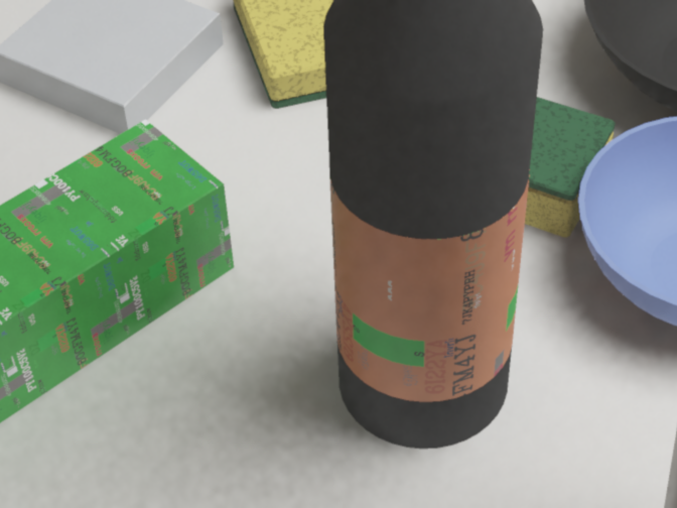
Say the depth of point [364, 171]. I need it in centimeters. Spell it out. fifty-nine centimetres
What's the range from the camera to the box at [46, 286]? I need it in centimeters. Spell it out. seventy-one centimetres
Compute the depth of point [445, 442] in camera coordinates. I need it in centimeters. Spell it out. seventy-two centimetres
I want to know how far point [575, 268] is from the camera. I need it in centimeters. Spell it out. eighty centimetres
